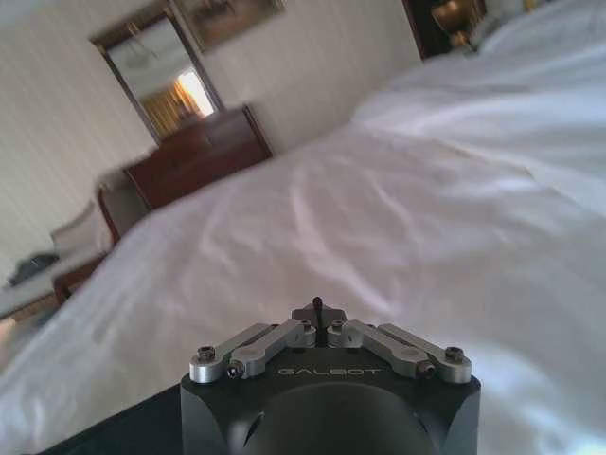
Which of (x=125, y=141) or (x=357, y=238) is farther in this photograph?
(x=125, y=141)

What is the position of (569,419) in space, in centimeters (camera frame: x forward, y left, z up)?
(24.1, -17.6, -12.3)

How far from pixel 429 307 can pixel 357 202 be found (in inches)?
13.31

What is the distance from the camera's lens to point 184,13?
3043 mm

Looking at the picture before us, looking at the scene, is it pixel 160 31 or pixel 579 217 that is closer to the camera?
pixel 579 217

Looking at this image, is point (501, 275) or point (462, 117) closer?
point (501, 275)

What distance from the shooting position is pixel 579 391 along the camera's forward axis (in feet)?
0.83

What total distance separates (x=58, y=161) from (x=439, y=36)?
11.551ft

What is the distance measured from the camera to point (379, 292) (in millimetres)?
450

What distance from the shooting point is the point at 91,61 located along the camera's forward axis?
3.11m

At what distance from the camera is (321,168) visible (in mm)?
1005

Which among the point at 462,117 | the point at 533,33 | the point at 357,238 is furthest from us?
the point at 533,33

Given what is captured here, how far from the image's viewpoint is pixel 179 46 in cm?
310.2

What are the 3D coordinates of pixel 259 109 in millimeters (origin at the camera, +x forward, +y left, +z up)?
(3342, 355, 1089)

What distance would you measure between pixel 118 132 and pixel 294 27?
180.8 centimetres

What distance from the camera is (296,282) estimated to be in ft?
1.84

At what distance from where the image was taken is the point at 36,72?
10.209 feet

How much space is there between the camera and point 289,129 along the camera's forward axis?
341.7cm

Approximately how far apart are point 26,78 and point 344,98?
273.7 cm

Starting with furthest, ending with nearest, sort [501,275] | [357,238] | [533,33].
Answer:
[533,33] → [357,238] → [501,275]

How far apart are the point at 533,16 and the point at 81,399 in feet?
5.69

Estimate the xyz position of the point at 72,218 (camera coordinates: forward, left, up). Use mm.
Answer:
(3543, 2182, 114)

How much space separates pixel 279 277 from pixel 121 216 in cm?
279.4
